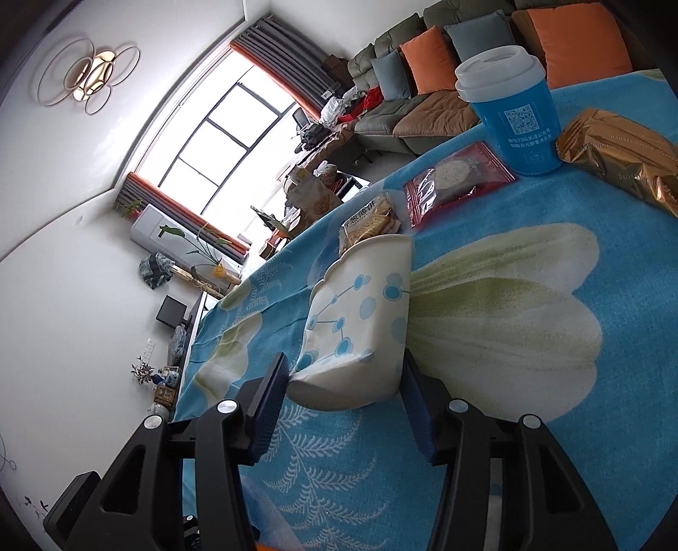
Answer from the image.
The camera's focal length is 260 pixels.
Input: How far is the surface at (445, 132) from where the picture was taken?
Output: 0.887 m
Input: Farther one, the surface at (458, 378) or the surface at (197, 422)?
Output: The surface at (458, 378)
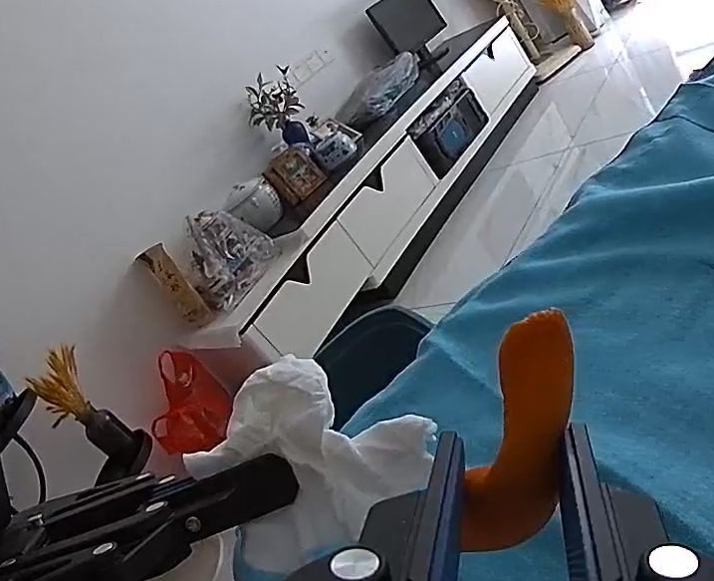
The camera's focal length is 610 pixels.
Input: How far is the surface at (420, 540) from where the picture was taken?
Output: 0.087 m
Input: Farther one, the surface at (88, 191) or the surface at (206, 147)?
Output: The surface at (206, 147)
